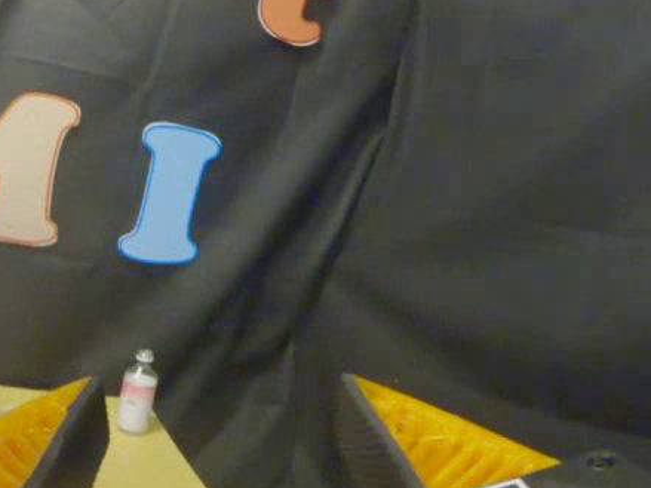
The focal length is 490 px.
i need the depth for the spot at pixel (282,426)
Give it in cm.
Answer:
108.2
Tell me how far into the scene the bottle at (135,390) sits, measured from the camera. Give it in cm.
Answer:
76.8
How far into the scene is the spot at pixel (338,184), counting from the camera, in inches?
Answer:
41.5
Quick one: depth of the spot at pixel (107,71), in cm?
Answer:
78.3
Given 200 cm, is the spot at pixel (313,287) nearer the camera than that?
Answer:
Yes
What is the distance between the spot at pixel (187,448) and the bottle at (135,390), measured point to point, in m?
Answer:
0.364
